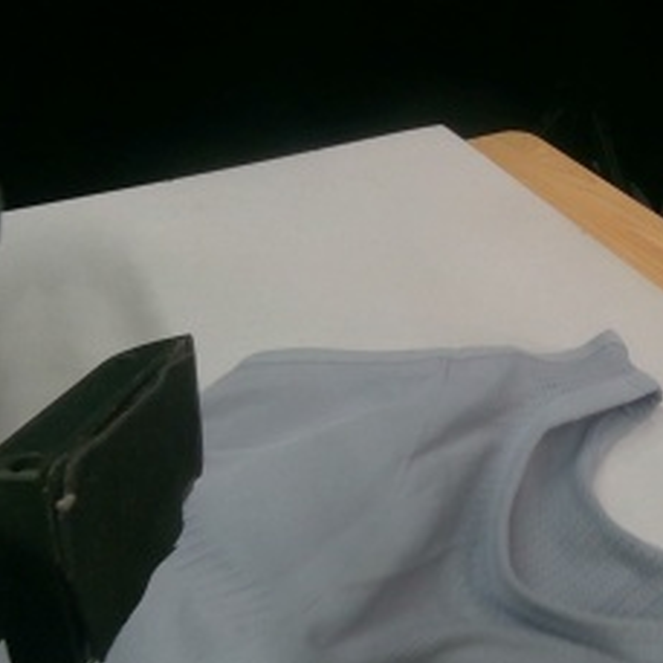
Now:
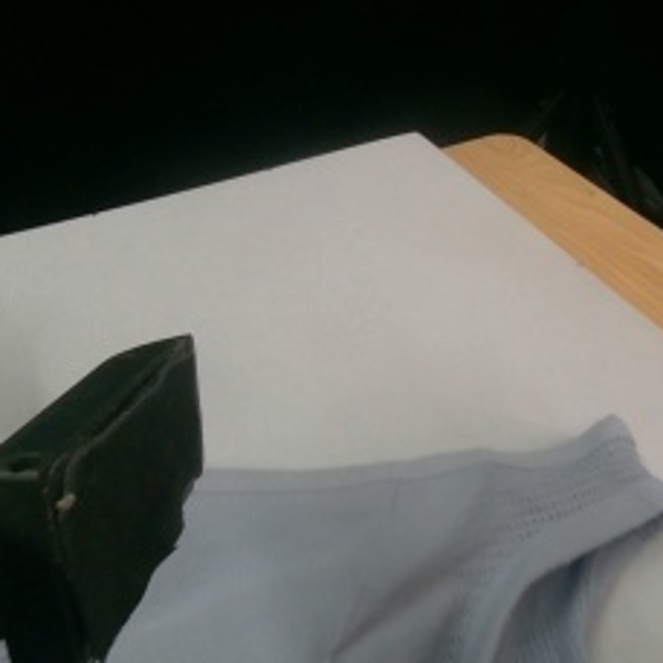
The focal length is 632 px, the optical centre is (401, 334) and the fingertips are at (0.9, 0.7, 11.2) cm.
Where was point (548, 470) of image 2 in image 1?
[560, 362]
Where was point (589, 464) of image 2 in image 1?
[591, 361]
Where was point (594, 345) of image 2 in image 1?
[596, 288]
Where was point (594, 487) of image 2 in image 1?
[594, 375]
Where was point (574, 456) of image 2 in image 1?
[579, 356]
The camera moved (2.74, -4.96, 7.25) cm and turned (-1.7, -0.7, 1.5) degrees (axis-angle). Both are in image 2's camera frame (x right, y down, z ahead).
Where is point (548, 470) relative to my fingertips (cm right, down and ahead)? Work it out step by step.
Same point in image 1: (560, 362)
Lens distortion: small
Corrected for the turn = (560, 362) rotated by (1.7, 0.7, -1.5) degrees = (569, 339)
Shift in y = 339 - 470 = -131 px
Pixels from centre = 339 - 334 = 5 px
Depth = (focal length * move down - pixels from centre * move ahead) / shift = (632 * (-4.96) - 5 * 7.25) / (-131) = (-3134.72 - 36.25) / (-131) = -3170.97 / (-131) = 24.2 cm
Right of the camera = (x - centre x) * depth / focal length = (548 - 401) * 24.2 / 632 = 5.6 cm
Down from the camera = (y - centre y) * depth / focal length = (470 - 334) * 24.2 / 632 = 5.2 cm
From the fingertips = (right, down, depth) - fingertips = (5.6, 5.2, 24.2) - (0.9, 0.7, 11.2) = (4.7, 4.5, 13.0) cm
Between the fingers? no
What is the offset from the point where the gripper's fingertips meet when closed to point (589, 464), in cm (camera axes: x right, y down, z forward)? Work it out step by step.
Same point in image 1: (591, 361)
Lens distortion: small
Corrected for the turn = (591, 361) rotated by (1.7, 0.7, -1.5) degrees = (600, 337)
Shift in y = 337 - 464 = -127 px
Pixels from centre = 337 - 334 = 3 px
Depth = (focal length * move down - pixels from centre * move ahead) / shift = (632 * (-4.96) - 3 * 7.25) / (-127) = (-3134.72 - 21.75) / (-127) = -3156.47 / (-127) = 24.9 cm
Right of the camera = (x - centre x) * depth / focal length = (589 - 401) * 24.9 / 632 = 7.4 cm
Down from the camera = (y - centre y) * depth / focal length = (464 - 334) * 24.9 / 632 = 5.1 cm
From the fingertips = (right, down, depth) - fingertips = (7.4, 5.1, 24.9) - (0.9, 0.7, 11.2) = (6.5, 4.4, 13.7) cm
Between the fingers? no
